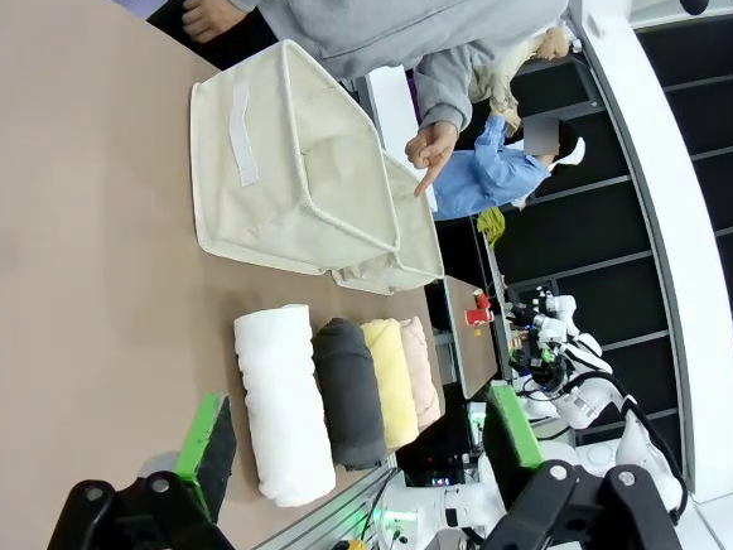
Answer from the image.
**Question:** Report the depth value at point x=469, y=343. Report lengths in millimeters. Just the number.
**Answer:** 2402

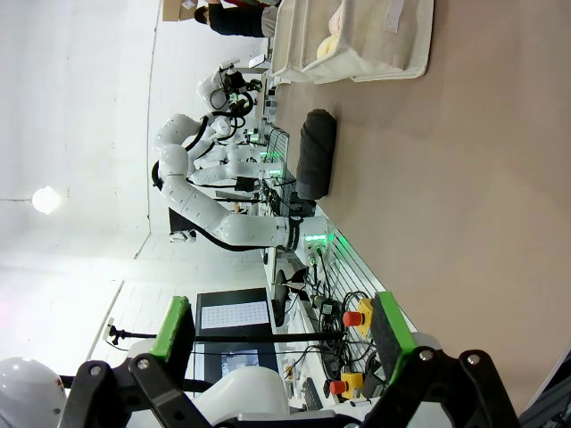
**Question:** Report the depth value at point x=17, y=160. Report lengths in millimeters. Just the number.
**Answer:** 4016

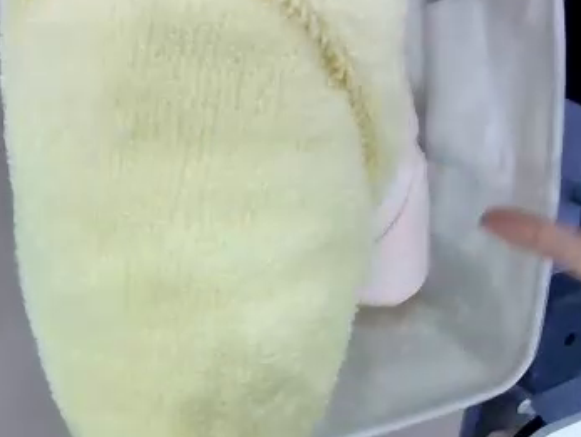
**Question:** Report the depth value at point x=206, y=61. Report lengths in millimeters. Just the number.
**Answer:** 81

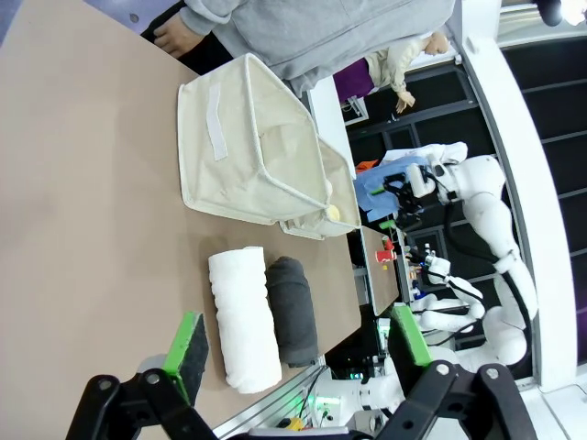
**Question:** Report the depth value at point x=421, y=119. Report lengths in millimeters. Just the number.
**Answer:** 4278

